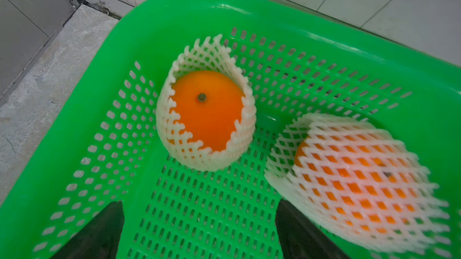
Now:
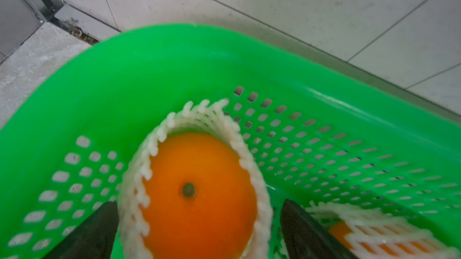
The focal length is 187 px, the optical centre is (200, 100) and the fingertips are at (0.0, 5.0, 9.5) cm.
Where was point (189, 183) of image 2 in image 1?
[202, 93]
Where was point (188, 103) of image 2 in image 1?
[197, 40]
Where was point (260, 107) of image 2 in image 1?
[249, 41]
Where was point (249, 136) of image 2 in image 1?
[244, 71]
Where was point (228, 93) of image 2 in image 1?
[227, 33]
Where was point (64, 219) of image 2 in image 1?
[123, 124]
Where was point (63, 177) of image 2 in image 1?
[123, 94]
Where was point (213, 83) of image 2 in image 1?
[217, 27]
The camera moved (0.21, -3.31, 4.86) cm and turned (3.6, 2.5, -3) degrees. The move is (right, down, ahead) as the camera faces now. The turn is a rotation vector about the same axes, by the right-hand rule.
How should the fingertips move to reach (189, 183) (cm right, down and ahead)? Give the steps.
Match in image 1: (202, 93)
Lens distortion: small, but non-square pixels can throw off triangulation
Estimated depth ≈ 9.0 cm
Right of the camera ≈ -0.5 cm
Down from the camera ≈ 3.7 cm
Offset = (right, down, depth) - fingertips = (-0.5, 3.7, 9.0) - (0.0, 5.0, 9.5) = (-0.5, -1.3, -0.5) cm
Between the fingers? maybe
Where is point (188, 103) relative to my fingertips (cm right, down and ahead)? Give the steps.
Match in image 1: (197, 40)
Lens distortion: small, but non-square pixels can throw off triangulation
Estimated depth ≈ 10.0 cm
Right of the camera = (x - centre x) · depth / focal length = (188 - 200) · 10.0 / 187 = -0.6 cm
Down from the camera = (y - centre y) · depth / focal length = (103 - 100) · 10.0 / 187 = 0.2 cm
Offset = (right, down, depth) - fingertips = (-0.6, 0.2, 10.0) - (0.0, 5.0, 9.5) = (-0.6, -4.8, 0.5) cm
Between the fingers? no
